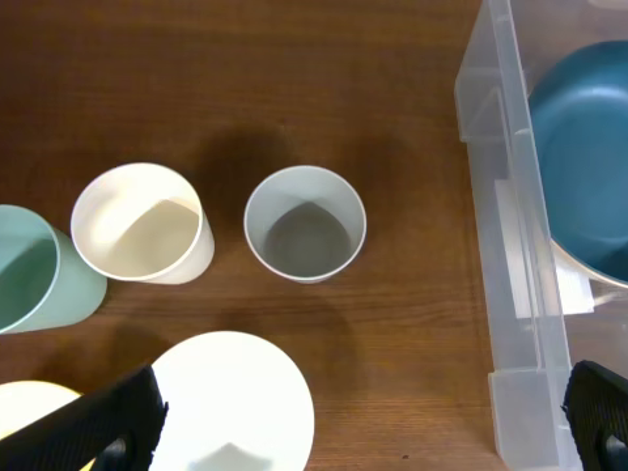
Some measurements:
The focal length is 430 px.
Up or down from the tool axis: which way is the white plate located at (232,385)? down
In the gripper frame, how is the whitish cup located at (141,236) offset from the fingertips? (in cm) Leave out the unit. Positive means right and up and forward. (-17.5, -7.1, 22.1)
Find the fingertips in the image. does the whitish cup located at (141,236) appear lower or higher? higher
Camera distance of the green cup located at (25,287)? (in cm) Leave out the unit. 31.0
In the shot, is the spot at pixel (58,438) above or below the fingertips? below
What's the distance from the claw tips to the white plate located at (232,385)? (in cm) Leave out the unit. 24.8
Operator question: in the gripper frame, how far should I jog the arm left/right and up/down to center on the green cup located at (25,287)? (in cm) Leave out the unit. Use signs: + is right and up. (-25.3, -9.7)
